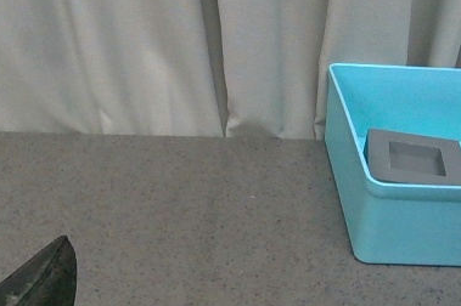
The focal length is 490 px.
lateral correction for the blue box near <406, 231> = right
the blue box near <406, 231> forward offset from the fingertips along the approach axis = 25.9 cm
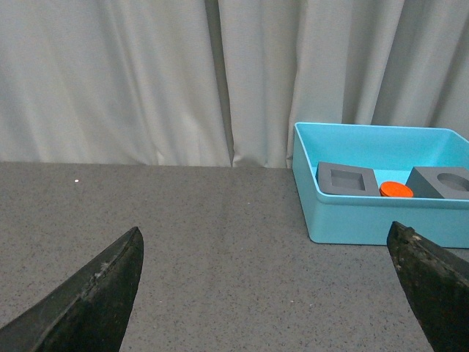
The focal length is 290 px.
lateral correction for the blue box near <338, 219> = right
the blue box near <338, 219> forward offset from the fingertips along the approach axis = 25.8 cm
